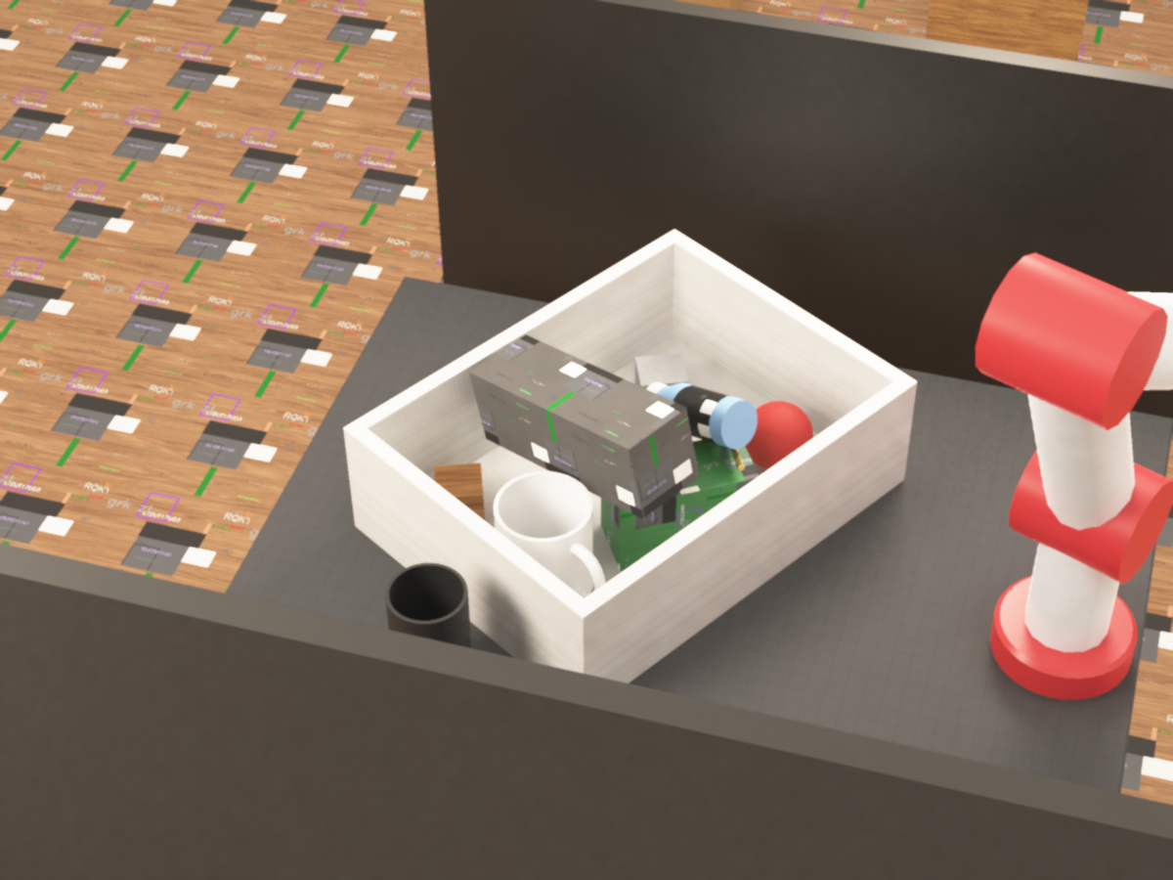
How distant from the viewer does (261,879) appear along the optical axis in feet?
4.129

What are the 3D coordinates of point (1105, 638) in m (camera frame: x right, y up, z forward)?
(0.428, -0.163, 1.752)

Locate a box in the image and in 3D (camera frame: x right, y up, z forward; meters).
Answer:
(586, 424), at (0.000, 0.013, 1.758)

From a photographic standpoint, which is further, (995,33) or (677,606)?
(995,33)

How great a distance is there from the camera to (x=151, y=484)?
2990 mm

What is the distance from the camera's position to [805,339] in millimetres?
1924

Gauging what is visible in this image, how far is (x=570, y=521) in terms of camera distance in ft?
6.036

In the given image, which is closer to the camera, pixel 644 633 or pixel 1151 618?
pixel 644 633

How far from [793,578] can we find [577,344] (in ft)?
1.011

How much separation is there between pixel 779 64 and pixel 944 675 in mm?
615

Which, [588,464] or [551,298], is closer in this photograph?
[588,464]

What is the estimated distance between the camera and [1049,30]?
3.085 meters

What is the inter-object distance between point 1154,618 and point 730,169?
103.8 cm

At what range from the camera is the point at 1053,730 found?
172.7cm

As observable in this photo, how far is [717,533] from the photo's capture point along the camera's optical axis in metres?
1.744

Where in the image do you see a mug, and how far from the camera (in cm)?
(549,517), 184.6 cm

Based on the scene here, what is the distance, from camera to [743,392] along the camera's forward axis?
202.3 centimetres

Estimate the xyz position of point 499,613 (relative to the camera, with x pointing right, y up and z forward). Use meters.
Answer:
(-0.073, -0.144, 1.769)

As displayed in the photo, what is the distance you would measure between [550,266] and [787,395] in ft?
1.274
